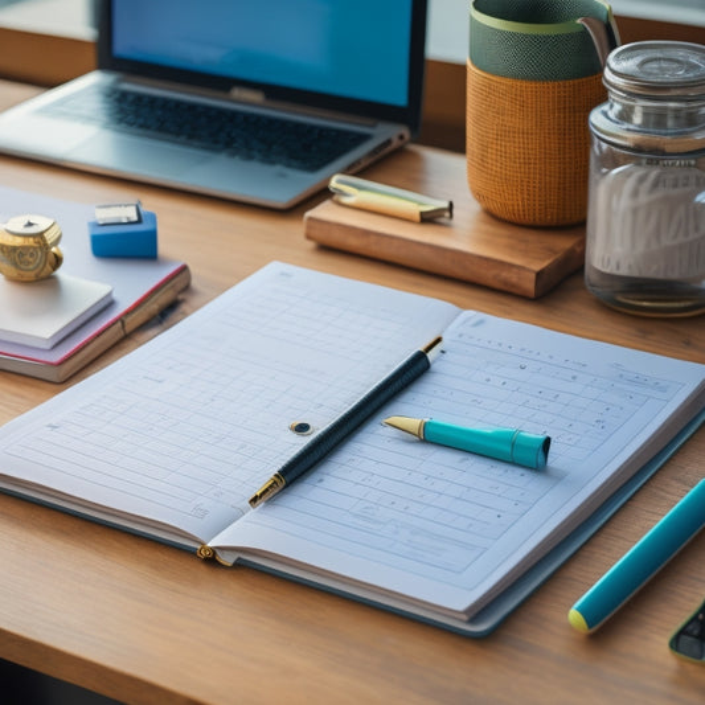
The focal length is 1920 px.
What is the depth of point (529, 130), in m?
1.134
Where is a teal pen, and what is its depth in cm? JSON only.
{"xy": [480, 439], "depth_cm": 96.1}
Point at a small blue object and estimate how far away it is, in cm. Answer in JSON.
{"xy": [123, 232], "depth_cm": 113.2}
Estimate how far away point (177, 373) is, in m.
1.034
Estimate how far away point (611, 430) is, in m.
0.975
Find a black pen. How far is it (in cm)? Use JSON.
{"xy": [347, 422], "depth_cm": 97.8}
